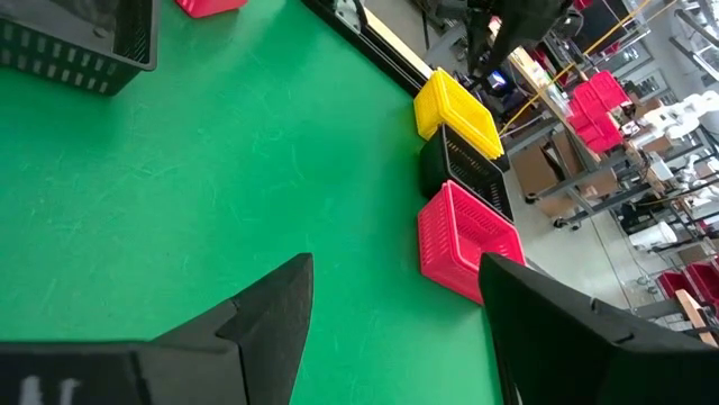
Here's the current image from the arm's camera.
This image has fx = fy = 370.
Q1. Distance from camera: which is greater, the point at column 263, row 367 or the point at column 480, row 199? Answer in a sentence.
A1. The point at column 480, row 199 is farther.

Q2. Quick one: the point at column 545, row 201 nearer the lens than the point at column 528, row 74? Reply YES or NO.
A2. NO

Q3. How far off is the point at column 545, row 201 from the point at column 480, row 199? Tell me briefly.
A3. About 3.35 meters, straight-line.

Q4. Please give distance of the point at column 528, row 74 from the point at column 573, row 190. Answer in a sentence.
A4. My estimate is 1.47 meters.

Q5. How far apart are the point at column 606, row 183 and the point at column 263, row 367 in real space, point to point? Tell me briefly.
A5. About 3.84 meters, straight-line.

Q6. Compute the depth of the point at column 460, row 165 in camera coordinates. Tell me briefly.
A6. Approximately 0.57 meters.

